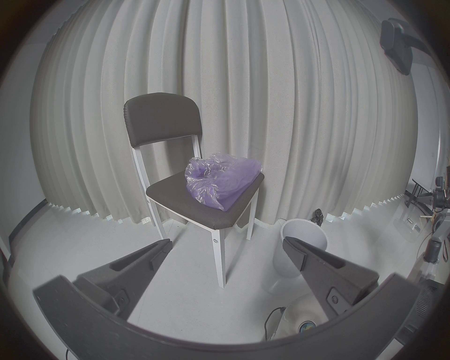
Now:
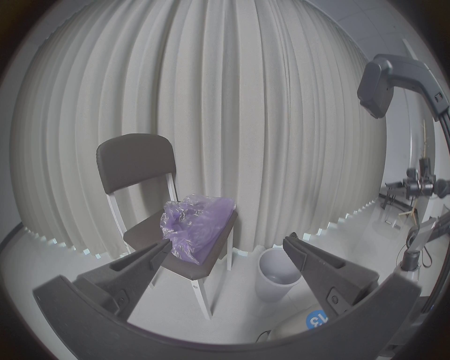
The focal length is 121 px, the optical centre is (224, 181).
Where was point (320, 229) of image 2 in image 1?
[344, 213]
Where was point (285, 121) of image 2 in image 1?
[316, 86]
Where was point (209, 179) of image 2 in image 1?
[236, 141]
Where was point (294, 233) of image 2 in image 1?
[319, 210]
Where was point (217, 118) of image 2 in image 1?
[245, 77]
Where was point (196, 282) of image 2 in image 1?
[217, 234]
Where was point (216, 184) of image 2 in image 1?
[243, 145]
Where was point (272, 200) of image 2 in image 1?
[300, 170]
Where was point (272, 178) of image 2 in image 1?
[301, 145]
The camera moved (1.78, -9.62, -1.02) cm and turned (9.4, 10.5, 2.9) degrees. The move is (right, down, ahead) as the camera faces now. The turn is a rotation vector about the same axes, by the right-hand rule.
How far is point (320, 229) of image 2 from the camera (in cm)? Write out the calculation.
Match in image 1: (344, 213)
Lens distortion: too large to triangulate
Estimated depth ≈ 97.0 cm
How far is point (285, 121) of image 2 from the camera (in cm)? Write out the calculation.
Match in image 1: (316, 86)
Lens distortion: too large to triangulate
Estimated depth ≈ 57.5 cm
